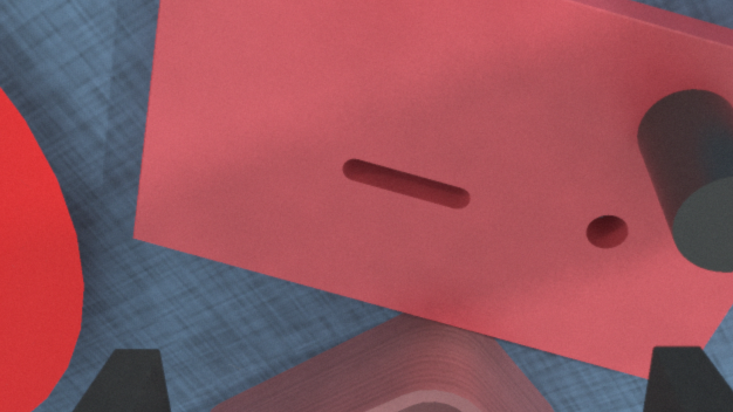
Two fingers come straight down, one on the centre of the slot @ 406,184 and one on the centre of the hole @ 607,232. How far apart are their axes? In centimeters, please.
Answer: 6 cm
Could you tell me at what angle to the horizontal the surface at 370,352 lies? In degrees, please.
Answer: 90 degrees
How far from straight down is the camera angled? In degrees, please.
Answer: 35 degrees
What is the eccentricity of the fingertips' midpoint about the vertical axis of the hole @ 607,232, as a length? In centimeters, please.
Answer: 6 cm
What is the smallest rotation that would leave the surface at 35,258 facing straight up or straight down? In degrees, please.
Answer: 14 degrees
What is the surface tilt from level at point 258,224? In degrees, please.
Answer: 0 degrees
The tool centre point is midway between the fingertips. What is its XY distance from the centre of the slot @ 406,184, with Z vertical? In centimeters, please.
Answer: 2 cm
